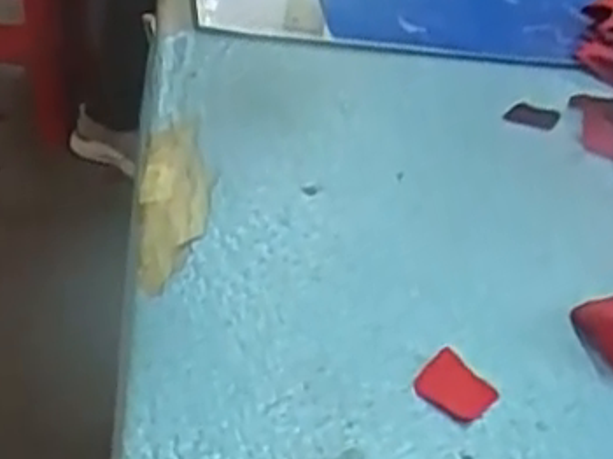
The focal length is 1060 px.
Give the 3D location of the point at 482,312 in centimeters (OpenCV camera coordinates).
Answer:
(8.7, 4.2, 54.3)

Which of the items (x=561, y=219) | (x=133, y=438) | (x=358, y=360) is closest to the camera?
(x=133, y=438)

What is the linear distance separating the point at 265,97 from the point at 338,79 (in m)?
0.072

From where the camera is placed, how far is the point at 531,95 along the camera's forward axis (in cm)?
80.0

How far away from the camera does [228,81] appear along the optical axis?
74.7cm

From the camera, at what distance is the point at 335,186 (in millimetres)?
638

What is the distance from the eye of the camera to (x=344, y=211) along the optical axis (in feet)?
2.024

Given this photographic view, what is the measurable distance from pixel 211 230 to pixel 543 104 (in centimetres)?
32.6

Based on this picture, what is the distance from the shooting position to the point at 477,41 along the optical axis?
0.889m

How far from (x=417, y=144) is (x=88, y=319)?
38.07 inches

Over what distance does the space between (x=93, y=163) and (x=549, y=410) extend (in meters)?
1.598

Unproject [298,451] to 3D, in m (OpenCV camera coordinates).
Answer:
(-0.004, 0.092, 0.440)

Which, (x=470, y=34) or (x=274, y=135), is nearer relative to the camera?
(x=274, y=135)

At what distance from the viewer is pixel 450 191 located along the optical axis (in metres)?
0.663

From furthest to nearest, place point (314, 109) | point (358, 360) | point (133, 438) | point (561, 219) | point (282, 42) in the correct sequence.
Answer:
point (282, 42) → point (314, 109) → point (561, 219) → point (358, 360) → point (133, 438)

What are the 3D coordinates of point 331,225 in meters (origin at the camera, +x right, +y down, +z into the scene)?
(0.014, -0.002, 0.602)

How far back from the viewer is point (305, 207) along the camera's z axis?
2.005 feet

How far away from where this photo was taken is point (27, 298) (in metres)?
1.574

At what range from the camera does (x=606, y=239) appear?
63.5 cm

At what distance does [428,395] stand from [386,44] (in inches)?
16.93

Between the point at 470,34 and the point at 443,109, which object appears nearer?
the point at 443,109

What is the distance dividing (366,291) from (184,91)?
23.7 centimetres

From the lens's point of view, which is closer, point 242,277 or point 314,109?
point 242,277
